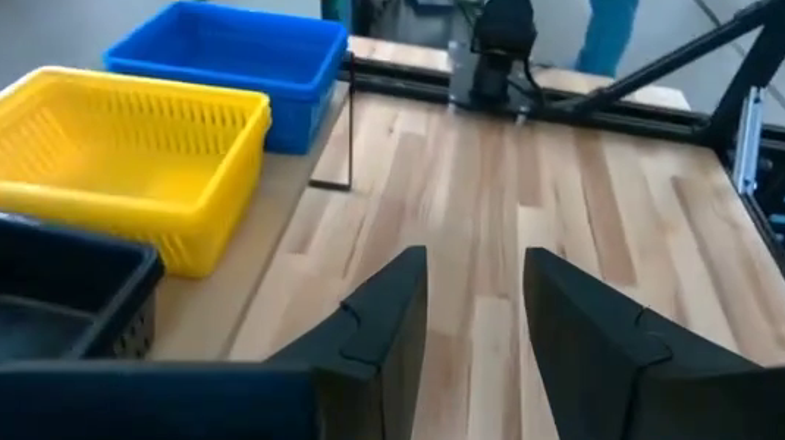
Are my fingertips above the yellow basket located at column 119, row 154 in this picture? No.
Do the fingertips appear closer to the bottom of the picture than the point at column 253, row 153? Yes.
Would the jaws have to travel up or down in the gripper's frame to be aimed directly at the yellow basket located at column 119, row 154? It's down in the gripper's frame.
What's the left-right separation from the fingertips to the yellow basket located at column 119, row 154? Roughly 242 mm left.
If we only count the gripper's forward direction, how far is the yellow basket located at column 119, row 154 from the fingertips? 228 mm more.
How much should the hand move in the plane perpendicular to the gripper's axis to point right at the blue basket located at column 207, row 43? Go 228 mm left and 32 mm up.
